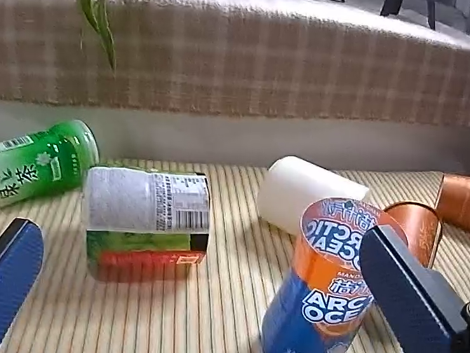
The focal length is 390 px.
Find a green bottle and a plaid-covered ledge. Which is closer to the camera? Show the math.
Green bottle: at (41, 162), depth ≈ 36.1 cm
Plaid-covered ledge: at (171, 57), depth ≈ 43.8 cm
Depths: 36.1 < 43.8
Answer: green bottle
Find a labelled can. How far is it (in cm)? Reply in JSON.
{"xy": [149, 222], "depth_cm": 28.1}
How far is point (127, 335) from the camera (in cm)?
25.2
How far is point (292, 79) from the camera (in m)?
0.46
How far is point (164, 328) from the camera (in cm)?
26.3
